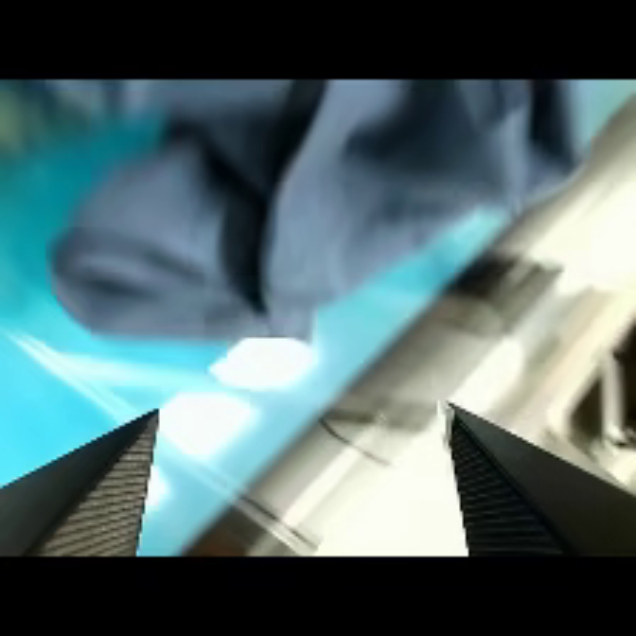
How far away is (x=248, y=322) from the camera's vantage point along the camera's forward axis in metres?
0.323

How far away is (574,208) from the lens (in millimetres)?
535

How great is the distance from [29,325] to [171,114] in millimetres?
95

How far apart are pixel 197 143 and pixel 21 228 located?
0.257ft

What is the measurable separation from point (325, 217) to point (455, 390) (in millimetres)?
204

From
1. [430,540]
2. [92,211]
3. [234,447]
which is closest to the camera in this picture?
[92,211]

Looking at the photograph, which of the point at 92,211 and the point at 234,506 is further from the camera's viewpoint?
the point at 234,506

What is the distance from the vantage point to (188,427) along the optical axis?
0.318 meters

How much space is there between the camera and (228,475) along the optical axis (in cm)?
34.8

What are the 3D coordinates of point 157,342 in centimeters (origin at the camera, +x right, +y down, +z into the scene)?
(-5.9, 0.6, 29.1)

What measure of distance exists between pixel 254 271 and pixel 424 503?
0.252m

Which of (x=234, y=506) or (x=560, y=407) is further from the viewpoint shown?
(x=560, y=407)

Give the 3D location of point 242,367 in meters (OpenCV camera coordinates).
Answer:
(-0.026, 0.019, 0.330)

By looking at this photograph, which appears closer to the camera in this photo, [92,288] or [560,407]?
[92,288]

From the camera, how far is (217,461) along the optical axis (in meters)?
0.339

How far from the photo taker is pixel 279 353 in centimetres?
34.6

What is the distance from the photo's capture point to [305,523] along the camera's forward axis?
1.316ft

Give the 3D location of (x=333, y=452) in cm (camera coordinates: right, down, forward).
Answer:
(2.2, 7.3, 40.1)

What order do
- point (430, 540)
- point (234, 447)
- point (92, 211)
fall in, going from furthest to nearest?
point (430, 540)
point (234, 447)
point (92, 211)

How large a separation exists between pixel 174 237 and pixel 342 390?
15.4 cm

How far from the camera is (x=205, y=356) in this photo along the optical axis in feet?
1.024

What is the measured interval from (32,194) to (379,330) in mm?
222

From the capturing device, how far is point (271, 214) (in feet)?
0.995
